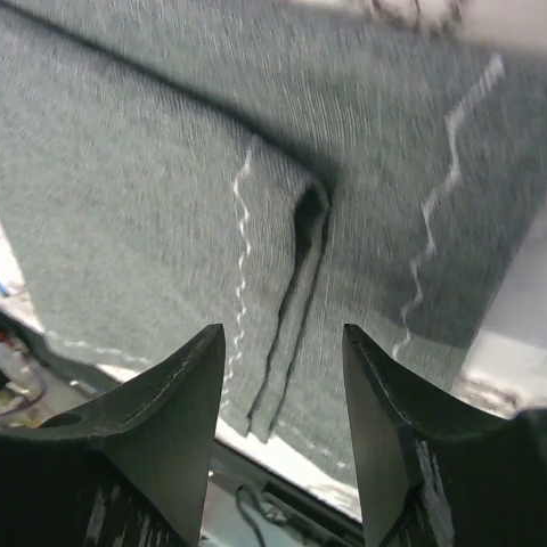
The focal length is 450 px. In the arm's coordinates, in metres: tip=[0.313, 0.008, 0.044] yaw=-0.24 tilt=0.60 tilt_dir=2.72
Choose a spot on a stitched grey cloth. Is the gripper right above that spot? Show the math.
Stitched grey cloth: at (81, 145)
Where the gripper would land: (328, 281)
Offset right in the image ~ -0.127 m
Offset up in the image ~ 0.021 m
Image right, in the arm's axes = (cos(yaw), sin(yaw)) = (cos(-0.24), sin(-0.24)) = (0.971, -0.238)
Image up, in the arm's axes = (-sin(yaw), cos(yaw)) = (0.238, 0.971)
Move = offset right * image right + offset up * image up = -0.127 * (0.971, -0.238) + 0.021 * (0.238, 0.971) = (-0.118, 0.051) m
Goal = tip + move = (0.313, 0.008) + (-0.118, 0.051) = (0.195, 0.059) m
Length of the move = sqrt((-0.118)**2 + 0.051**2) = 0.129 m
Lined up (within 0.02 m)? 0.129 >= 0.02, so no
